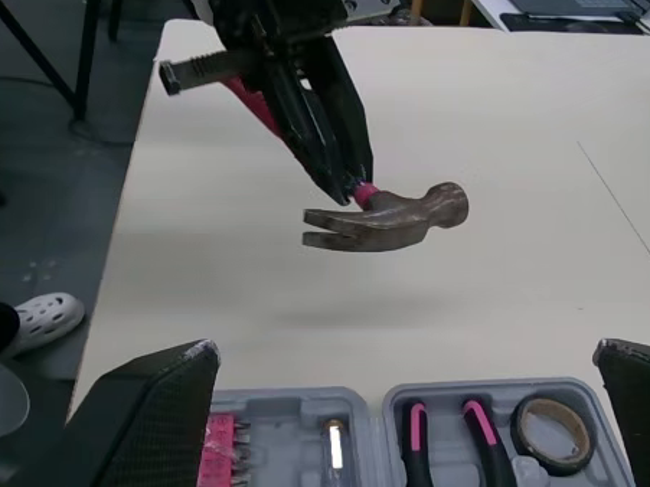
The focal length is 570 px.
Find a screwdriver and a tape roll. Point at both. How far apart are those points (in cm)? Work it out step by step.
Screwdriver: at (339, 481), depth ~ 26.8 cm
Tape roll: at (559, 464), depth ~ 28.2 cm
Difference in the image plane ~ 10.9 cm
Depth difference = 28.2 - 26.8 = 1.4 cm
Distance = sqrt(difference in the image plane**2 + depth difference**2) = sqrt(10.9**2 + 1.4**2) = 11.0 cm
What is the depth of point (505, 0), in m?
1.016
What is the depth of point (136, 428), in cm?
6.7
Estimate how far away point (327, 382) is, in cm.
31.3
